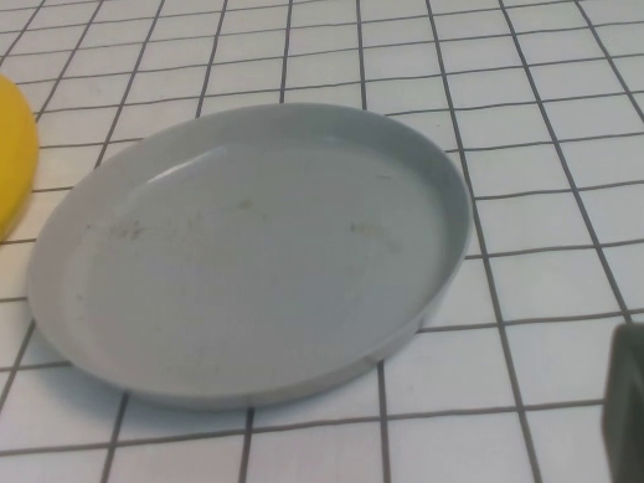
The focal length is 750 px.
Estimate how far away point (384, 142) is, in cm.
37.6
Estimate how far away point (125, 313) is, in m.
0.313
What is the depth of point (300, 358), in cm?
28.7
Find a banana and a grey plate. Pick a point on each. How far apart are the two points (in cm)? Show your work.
Banana: at (5, 170), depth ≈ 35.5 cm
Grey plate: at (253, 245), depth ≈ 33.8 cm
Gap in the image plane ≈ 12.3 cm
Depth gap = 35.5 - 33.8 = 1.7 cm
Straight-line distance = sqrt(gap in the image plane^2 + depth gap^2) = sqrt(12.3^2 + 1.7^2) = 12.4 cm
